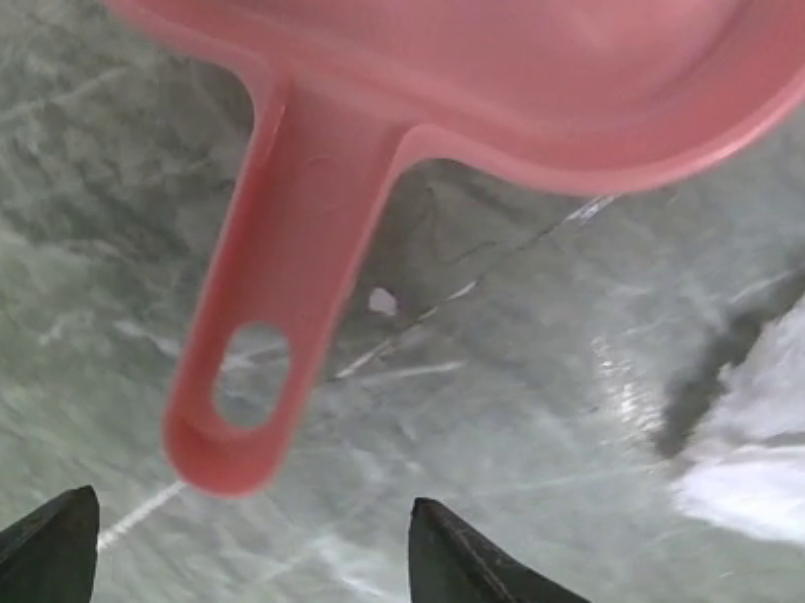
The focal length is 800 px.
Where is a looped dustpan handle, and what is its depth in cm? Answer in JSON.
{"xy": [318, 175], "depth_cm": 14.9}
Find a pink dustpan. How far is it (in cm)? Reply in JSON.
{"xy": [562, 61], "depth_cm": 15.1}
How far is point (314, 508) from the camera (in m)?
0.212
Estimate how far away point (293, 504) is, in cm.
21.3
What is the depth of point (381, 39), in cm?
15.8
